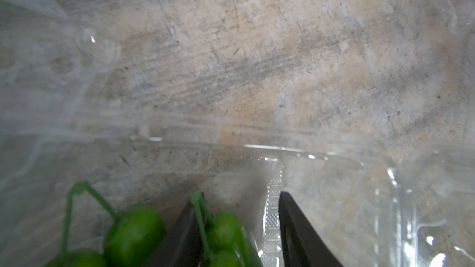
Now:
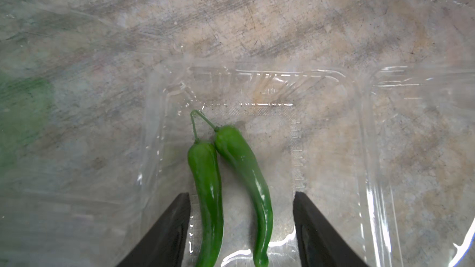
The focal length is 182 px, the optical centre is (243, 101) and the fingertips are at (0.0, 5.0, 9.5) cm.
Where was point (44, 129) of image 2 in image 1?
out of view
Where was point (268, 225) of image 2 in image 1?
out of view
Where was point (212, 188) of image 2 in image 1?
out of view
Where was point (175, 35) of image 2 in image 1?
[95, 16]
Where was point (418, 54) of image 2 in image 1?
[445, 99]
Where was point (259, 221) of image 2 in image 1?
out of view
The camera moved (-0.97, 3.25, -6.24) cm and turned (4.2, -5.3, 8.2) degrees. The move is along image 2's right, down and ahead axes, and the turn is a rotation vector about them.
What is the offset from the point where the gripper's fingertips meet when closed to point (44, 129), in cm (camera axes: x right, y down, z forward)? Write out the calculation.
Match in image 1: out of view, so can't triangulate
Depth by eye ≈ 13.6 cm
Right of the camera = (x − centre x) × depth / focal length = (44 − 243) × 13.6 / 182 = -14.9 cm
Down from the camera = (y − centre y) × depth / focal length = (129 − 101) × 13.6 / 182 = 2.1 cm
From the fingertips = (right, down, depth) − fingertips = (-14.9, 2.1, 13.6) − (0.0, 5.0, 9.5) = (-14.9, -2.9, 4.1) cm
Between the fingers? no
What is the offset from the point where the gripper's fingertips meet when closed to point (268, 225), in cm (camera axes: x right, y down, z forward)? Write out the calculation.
Match in image 1: out of view, so can't triangulate
Depth by eye ≈ 12.8 cm
Right of the camera ≈ 1.8 cm
Down from the camera ≈ 8.2 cm
From the fingertips = (right, down, depth) − fingertips = (1.8, 8.2, 12.8) − (0.0, 5.0, 9.5) = (1.8, 3.2, 3.3) cm
Between the fingers? no
